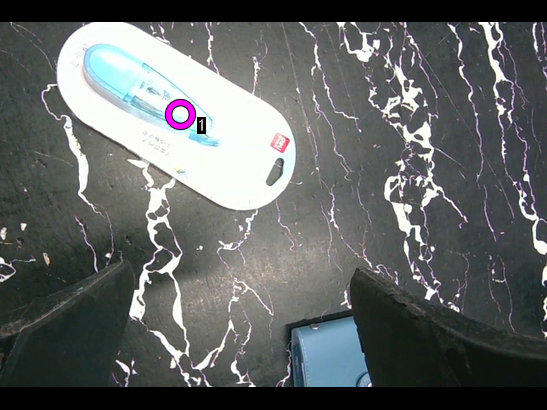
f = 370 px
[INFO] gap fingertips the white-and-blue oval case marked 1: 14.2 cm
